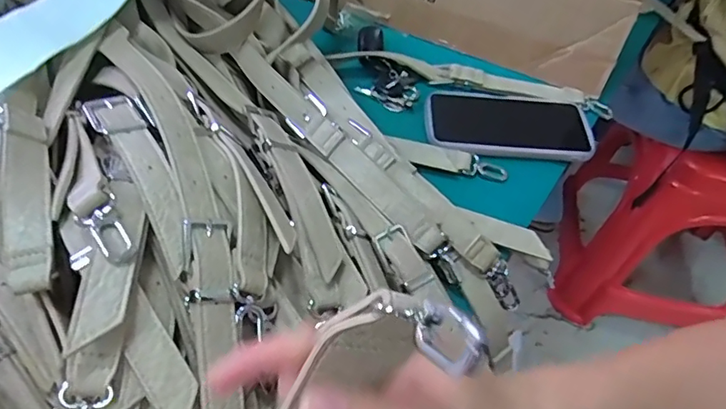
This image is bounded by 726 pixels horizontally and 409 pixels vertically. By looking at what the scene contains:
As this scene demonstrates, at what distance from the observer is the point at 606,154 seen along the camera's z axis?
4.414ft

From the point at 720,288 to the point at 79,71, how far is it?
1372 mm

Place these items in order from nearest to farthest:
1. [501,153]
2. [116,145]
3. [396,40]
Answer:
1. [116,145]
2. [501,153]
3. [396,40]

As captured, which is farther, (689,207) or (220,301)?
(689,207)

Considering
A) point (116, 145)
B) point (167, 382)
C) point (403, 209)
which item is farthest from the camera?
point (403, 209)

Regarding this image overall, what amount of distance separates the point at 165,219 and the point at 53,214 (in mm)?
64

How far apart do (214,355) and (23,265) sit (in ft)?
0.378

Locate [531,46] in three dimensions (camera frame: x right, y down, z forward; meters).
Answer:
(0.195, -0.183, 0.601)

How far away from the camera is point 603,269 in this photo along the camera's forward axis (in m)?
1.122

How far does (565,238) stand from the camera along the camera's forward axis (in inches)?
50.21

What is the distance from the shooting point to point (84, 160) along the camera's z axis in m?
0.331

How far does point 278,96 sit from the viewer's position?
0.467m

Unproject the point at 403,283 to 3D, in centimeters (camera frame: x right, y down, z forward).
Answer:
(3.0, 5.9, 38.8)

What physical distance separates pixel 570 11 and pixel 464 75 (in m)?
0.142

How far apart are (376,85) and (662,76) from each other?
566mm

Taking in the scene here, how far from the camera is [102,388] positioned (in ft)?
0.885

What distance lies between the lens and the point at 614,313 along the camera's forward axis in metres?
1.188

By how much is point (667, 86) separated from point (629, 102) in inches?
2.44

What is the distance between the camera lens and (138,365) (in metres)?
0.278

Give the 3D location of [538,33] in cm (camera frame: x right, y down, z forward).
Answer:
(20.9, -20.3, 61.9)

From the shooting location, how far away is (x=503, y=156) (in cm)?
52.0

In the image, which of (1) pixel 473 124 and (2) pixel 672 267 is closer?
(1) pixel 473 124

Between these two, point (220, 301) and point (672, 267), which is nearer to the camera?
point (220, 301)
